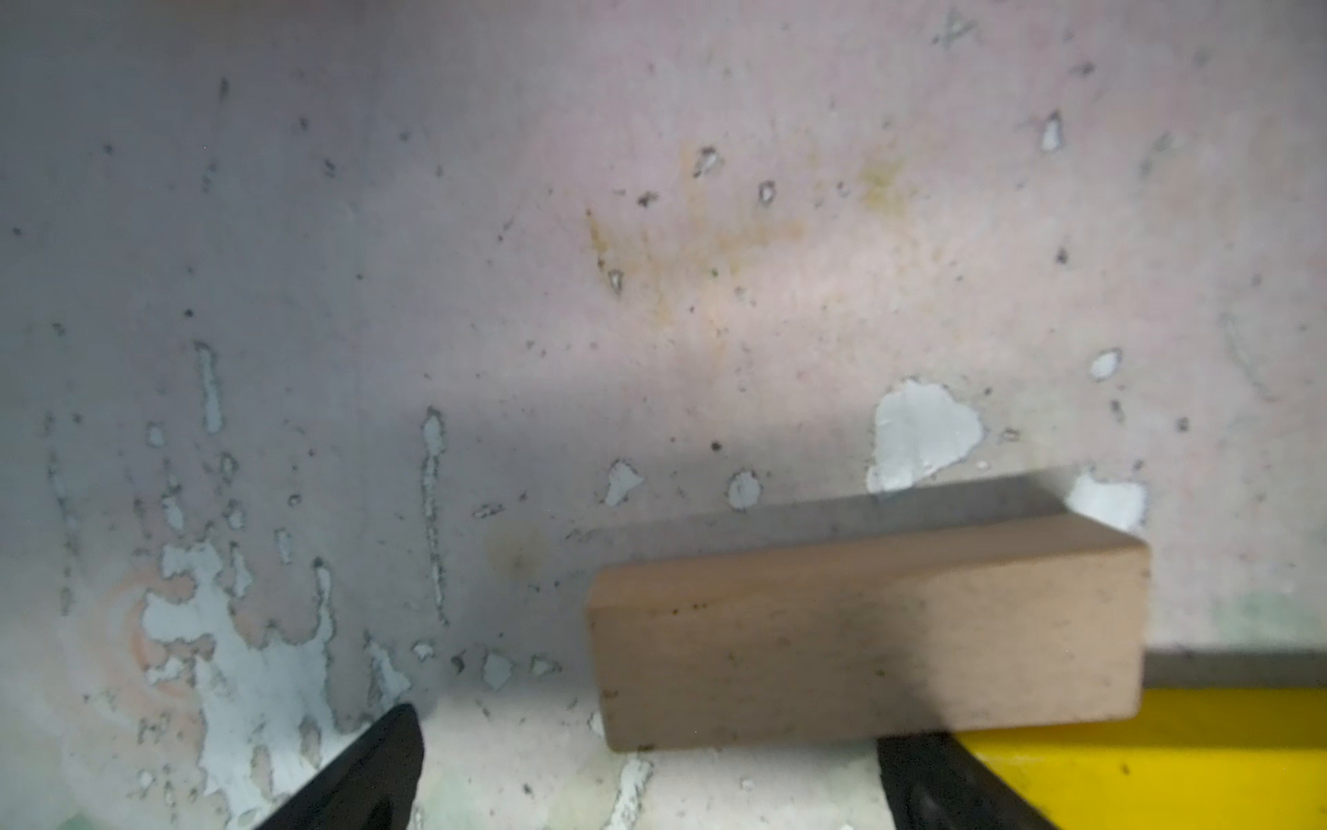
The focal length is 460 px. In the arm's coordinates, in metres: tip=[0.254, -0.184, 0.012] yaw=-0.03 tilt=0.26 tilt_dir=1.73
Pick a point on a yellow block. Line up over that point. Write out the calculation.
Yellow block: at (1149, 762)
Going straight down, the gripper lands at: (648, 708)
Error right in the picture ≈ 0.084 m
Error up in the picture ≈ 0.006 m (as if seen from straight overhead; perspective puts the point's pixel below the landing spot)
Picture right, in the arm's axes = (cos(yaw), sin(yaw)) = (cos(-0.03), sin(-0.03)) = (1.000, -0.030)
Picture up, in the arm's axes = (-sin(yaw), cos(yaw)) = (0.030, 1.000)
Move = error right × picture right + error up × picture up = 0.084 × (1.000, -0.030) + 0.006 × (0.030, 1.000) = (0.084, 0.003) m
New position = tip + move = (0.254, -0.184) + (0.084, 0.003) = (0.338, -0.181) m
Distance to move = √(0.084² + 0.003²) = 0.084 m
Already lined up (within 0.02 m)? 0.084 ≥ 0.02, so no
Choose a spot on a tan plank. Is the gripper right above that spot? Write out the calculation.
Tan plank: at (965, 626)
Going straight down, the gripper lands at: (648, 708)
Error right in the picture ≈ 0.053 m
Error up in the picture ≈ 0.026 m
Picture right, in the arm's axes = (cos(yaw), sin(yaw)) = (cos(-0.03), sin(-0.03)) = (1.000, -0.030)
Picture up, in the arm's axes = (-sin(yaw), cos(yaw)) = (0.030, 1.000)
Move = error right × picture right + error up × picture up = 0.053 × (1.000, -0.030) + 0.026 × (0.030, 1.000) = (0.054, 0.024) m
New position = tip + move = (0.254, -0.184) + (0.054, 0.024) = (0.308, -0.160) m
Distance to move = √(0.054² + 0.024²) = 0.059 m
Lined up (within 0.02 m)? 0.059 ≥ 0.02, so no
